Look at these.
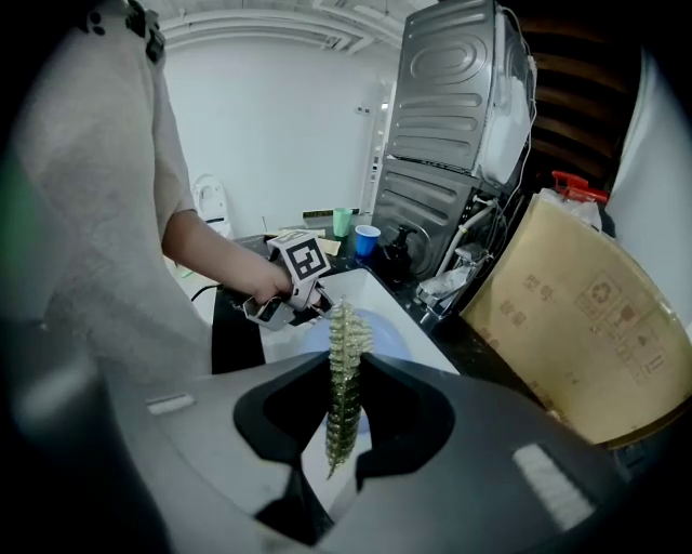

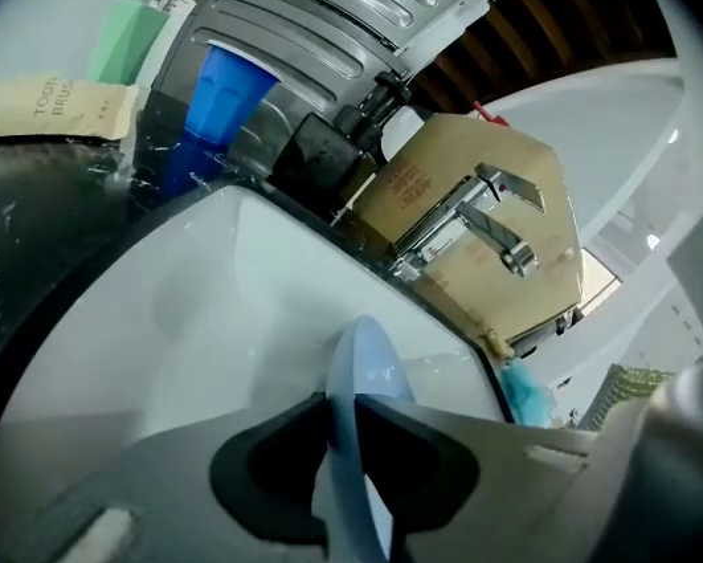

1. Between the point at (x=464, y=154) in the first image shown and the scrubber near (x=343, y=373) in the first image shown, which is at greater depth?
the point at (x=464, y=154) in the first image shown
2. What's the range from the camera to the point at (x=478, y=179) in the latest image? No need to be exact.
roughly 21 cm
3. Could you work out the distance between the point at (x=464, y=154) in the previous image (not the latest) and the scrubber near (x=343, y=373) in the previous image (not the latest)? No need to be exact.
roughly 68 cm
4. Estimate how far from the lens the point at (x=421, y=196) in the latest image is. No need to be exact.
roughly 40 cm
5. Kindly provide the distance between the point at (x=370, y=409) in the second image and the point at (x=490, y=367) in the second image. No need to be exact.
roughly 32 cm
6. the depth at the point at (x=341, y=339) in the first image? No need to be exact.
roughly 10 cm
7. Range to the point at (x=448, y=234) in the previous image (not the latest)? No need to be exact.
roughly 56 cm
